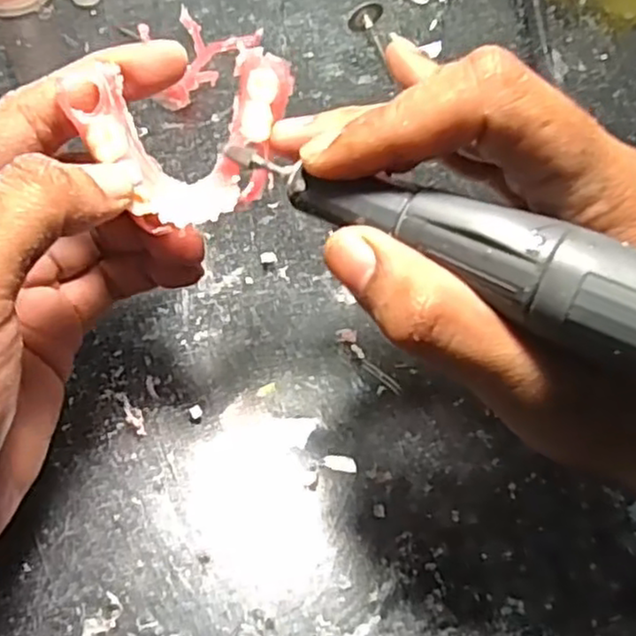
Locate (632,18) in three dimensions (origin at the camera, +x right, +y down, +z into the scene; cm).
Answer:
(18.4, -17.7, 41.2)

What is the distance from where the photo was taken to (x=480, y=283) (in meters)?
0.162

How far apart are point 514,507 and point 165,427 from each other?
128 mm

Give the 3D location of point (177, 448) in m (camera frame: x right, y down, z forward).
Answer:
(-0.051, 0.047, 0.253)

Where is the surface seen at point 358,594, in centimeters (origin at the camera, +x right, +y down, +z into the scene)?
(1.3, 9.1, 23.3)

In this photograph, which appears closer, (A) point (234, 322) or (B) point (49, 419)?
(B) point (49, 419)

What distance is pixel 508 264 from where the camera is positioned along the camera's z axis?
0.156 meters

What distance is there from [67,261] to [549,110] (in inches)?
6.08

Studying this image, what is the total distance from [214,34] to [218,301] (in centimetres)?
18.0

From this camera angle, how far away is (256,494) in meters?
0.249

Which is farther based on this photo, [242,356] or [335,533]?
[242,356]

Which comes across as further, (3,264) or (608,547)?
(608,547)

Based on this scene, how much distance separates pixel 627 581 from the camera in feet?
0.789

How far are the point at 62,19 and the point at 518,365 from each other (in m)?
0.339

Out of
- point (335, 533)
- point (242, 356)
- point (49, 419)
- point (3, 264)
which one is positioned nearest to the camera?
point (3, 264)

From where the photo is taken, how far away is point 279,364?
0.275m

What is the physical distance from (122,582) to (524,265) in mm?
163

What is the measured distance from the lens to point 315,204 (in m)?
0.183

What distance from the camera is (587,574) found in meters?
0.241

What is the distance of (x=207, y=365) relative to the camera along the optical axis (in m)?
0.272

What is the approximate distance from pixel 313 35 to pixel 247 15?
4.1 cm

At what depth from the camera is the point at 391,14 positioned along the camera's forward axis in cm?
40.3

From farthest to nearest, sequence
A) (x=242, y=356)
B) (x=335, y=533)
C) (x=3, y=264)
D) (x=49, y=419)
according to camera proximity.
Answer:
1. (x=242, y=356)
2. (x=335, y=533)
3. (x=49, y=419)
4. (x=3, y=264)
